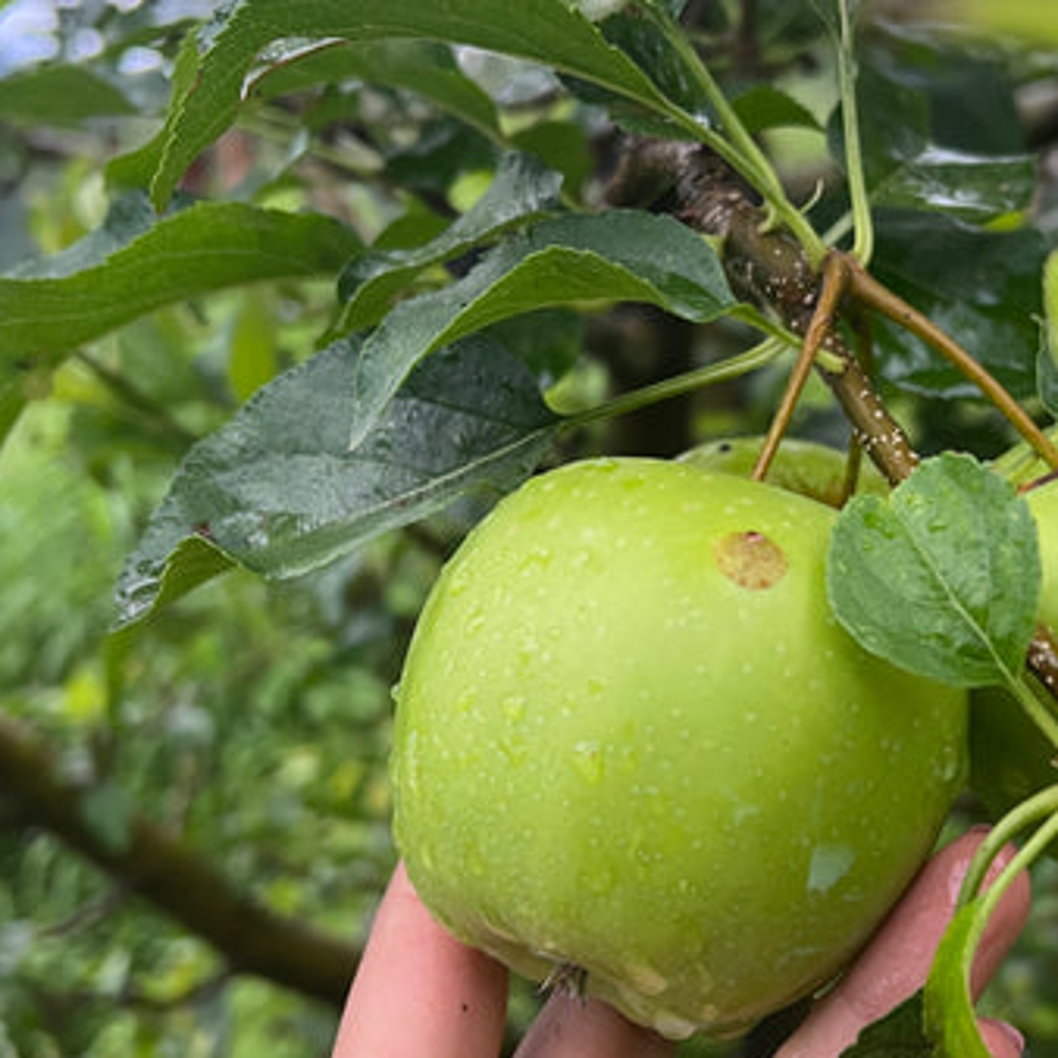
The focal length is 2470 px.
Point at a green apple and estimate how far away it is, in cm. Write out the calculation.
Position in the image: (662, 746)
Edges: (486, 521), (837, 971)
Span in the image = √((837 - 486)² + (971 - 521)²) = 571 px
Real span ≈ 6.8 cm
Depth = focal length × real span / span in the image = 2470 × 6.8 / 571 = 29.4 cm
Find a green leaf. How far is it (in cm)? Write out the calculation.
Position in the image: (336, 483)
Edges: (126, 564), (536, 389)
Span in the image = √((536 - 126)² + (564 - 389)²) = 446 px
Real span ≈ 5.7 cm
Depth = focal length × real span / span in the image = 2470 × 5.7 / 446 = 31.6 cm
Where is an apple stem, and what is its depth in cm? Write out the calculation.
Position in the image: (802, 364)
Edges: (762, 480), (840, 261)
Span in the image = √((840 - 762)² + (480 - 261)²) = 232 px
Real span ≈ 2.9 cm
Depth = focal length × real span / span in the image = 2470 × 2.9 / 232 = 30.9 cm
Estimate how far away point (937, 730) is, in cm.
30.1
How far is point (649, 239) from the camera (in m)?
0.308
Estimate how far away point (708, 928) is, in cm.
29.6
